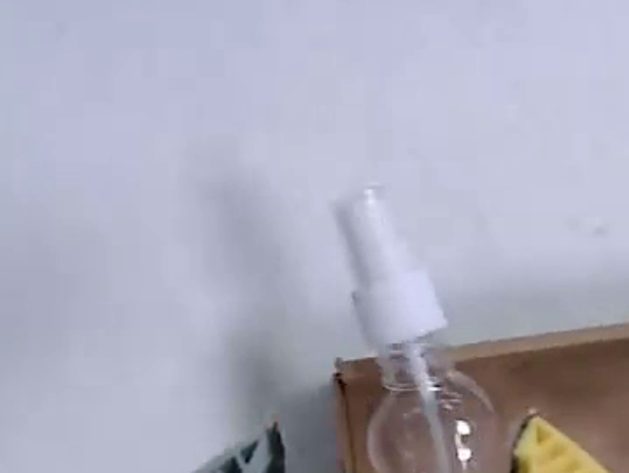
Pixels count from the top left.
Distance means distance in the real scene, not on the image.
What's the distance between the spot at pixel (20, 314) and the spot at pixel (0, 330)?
0.3in
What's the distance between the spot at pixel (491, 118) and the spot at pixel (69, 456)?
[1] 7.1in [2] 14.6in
1
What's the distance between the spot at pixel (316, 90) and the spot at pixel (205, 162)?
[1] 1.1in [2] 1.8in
2
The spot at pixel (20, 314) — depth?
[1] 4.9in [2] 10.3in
2
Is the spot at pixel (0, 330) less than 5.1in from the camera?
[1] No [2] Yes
1
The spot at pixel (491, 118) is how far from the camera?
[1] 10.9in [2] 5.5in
1
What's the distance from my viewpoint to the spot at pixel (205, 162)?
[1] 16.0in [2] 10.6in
2
